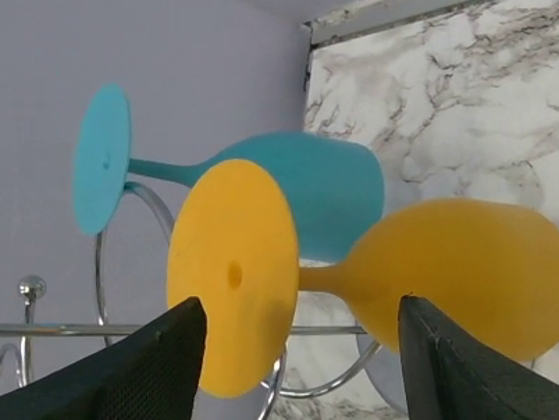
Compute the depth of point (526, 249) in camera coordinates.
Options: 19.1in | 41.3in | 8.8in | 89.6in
8.8in
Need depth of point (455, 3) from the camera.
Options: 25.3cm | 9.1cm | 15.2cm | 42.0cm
42.0cm
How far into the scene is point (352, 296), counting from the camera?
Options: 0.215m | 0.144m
0.215m
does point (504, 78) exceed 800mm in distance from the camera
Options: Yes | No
No
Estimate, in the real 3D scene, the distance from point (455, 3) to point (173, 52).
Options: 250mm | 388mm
250mm
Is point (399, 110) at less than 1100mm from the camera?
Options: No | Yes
Yes
